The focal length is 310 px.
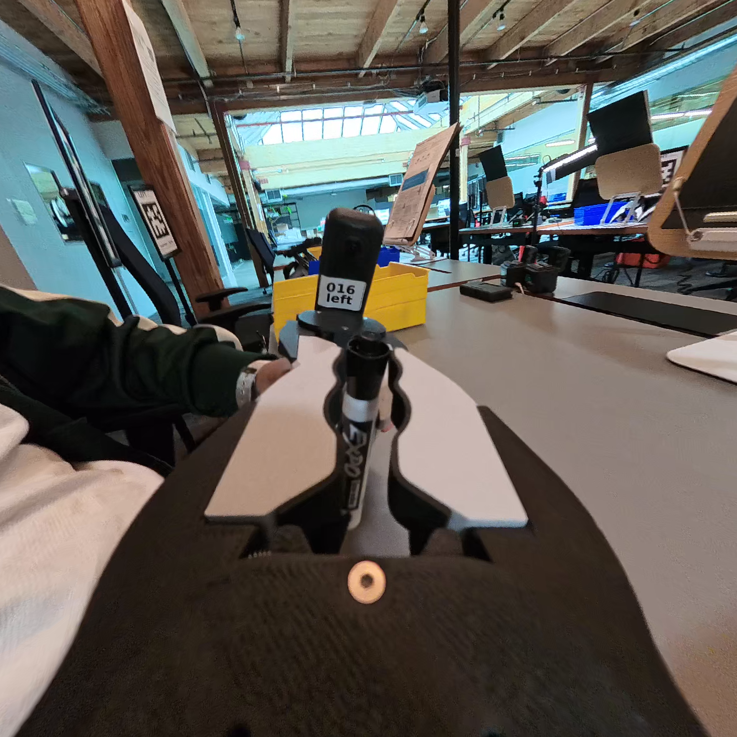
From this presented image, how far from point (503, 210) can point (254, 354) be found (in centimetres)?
293.2

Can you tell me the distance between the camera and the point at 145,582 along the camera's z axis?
0.05 m

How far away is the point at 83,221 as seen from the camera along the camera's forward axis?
0.69 meters

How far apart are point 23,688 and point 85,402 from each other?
276 millimetres

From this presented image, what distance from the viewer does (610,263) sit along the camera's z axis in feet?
12.85

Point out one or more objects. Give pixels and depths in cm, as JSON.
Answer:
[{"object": "marker", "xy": [361, 418], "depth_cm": 13.9}]

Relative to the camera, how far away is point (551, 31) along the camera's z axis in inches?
196.35

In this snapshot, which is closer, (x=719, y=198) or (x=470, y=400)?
(x=470, y=400)

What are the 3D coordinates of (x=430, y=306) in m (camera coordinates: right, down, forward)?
(0.143, -0.142, 0.714)

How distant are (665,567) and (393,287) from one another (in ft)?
1.53

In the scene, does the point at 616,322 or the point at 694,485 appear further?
the point at 616,322

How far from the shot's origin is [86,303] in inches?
13.99

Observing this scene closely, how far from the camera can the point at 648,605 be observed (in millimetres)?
160

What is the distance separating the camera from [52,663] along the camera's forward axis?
0.15m

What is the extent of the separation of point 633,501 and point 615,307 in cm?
47.8

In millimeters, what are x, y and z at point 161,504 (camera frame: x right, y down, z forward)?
(-44, 29, 65)

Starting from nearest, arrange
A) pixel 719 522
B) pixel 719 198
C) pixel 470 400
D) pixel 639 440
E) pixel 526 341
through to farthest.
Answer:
pixel 470 400 → pixel 719 522 → pixel 639 440 → pixel 719 198 → pixel 526 341

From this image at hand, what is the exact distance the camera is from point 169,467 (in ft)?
1.30
